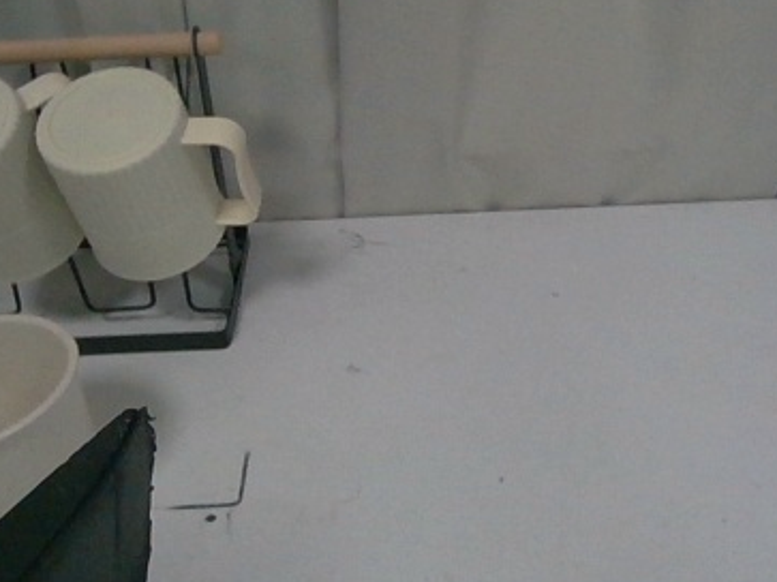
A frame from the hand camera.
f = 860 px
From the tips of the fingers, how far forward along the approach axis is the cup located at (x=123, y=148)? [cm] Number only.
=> 31.1
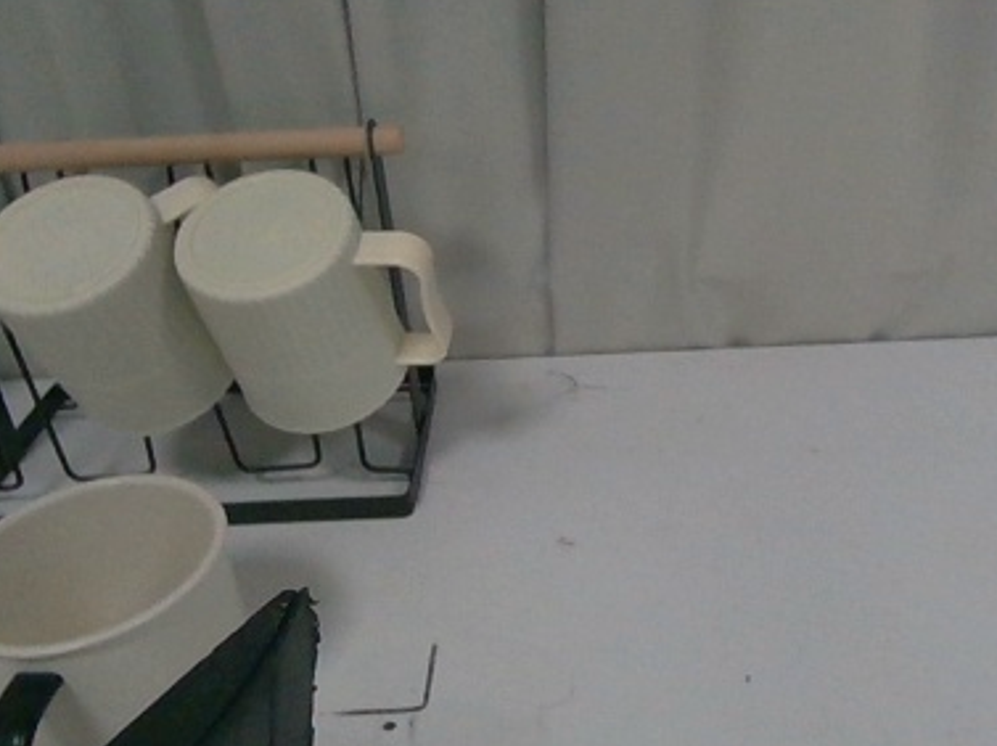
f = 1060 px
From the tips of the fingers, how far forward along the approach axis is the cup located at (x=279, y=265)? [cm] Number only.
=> 31.4
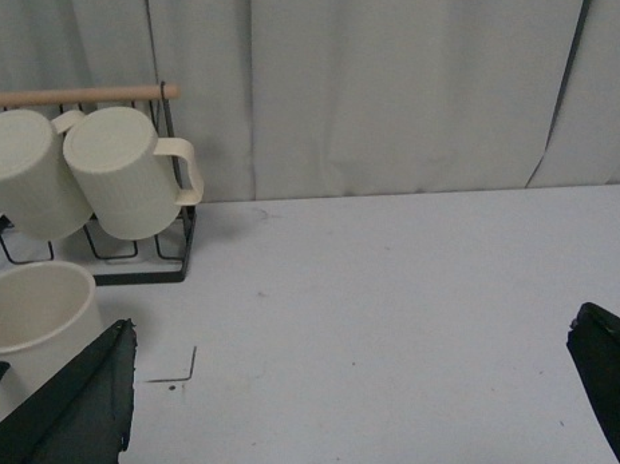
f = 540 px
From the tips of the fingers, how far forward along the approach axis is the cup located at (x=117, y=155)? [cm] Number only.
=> 31.4
